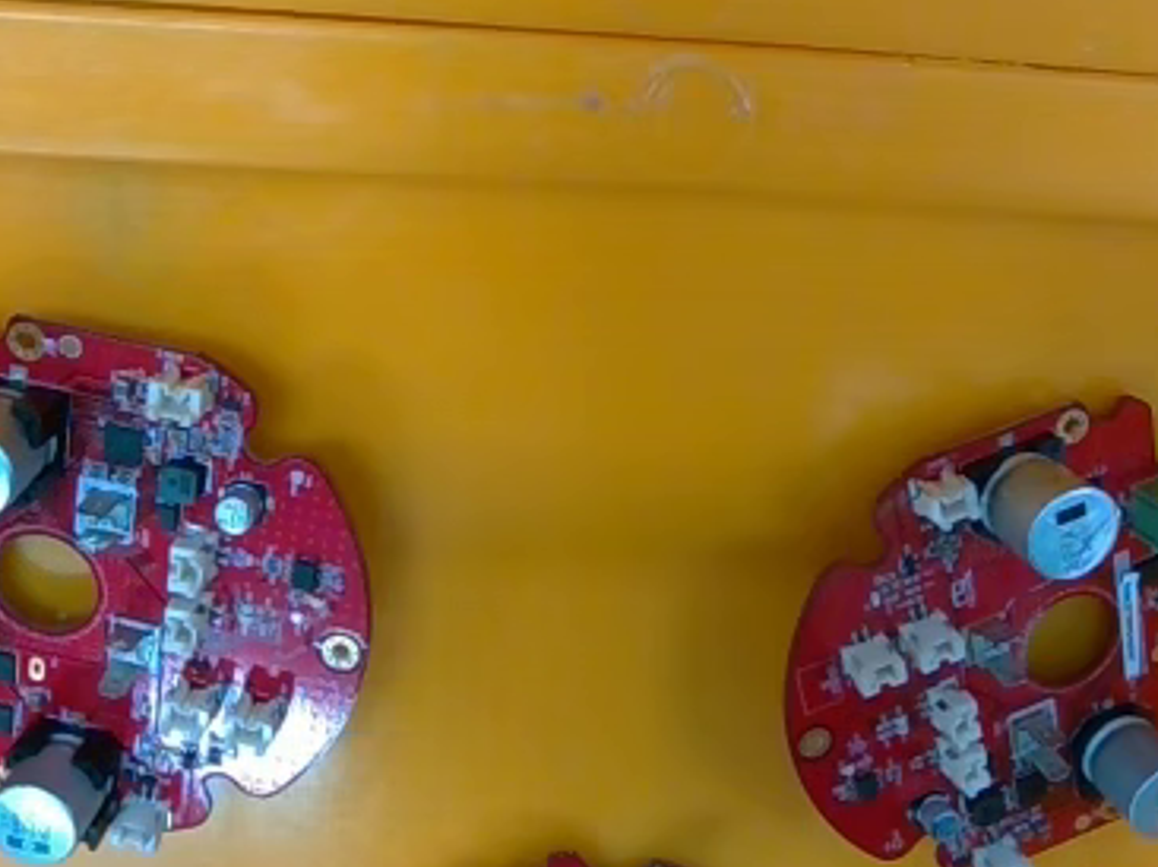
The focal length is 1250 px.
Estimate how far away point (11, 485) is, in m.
0.18
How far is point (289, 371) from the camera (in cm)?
20.1
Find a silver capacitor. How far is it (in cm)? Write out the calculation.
Location: (1045, 514)
Endpoints: (990, 478), (1106, 555)
Size in the image = √((1106 - 990)² + (555 - 478)²) = 139 px
True size ≈ 2.1 cm
Distance from the camera = focal length · true size / size in the image = 1250 · 2.1 / 139 = 18.9 cm
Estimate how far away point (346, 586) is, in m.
0.20
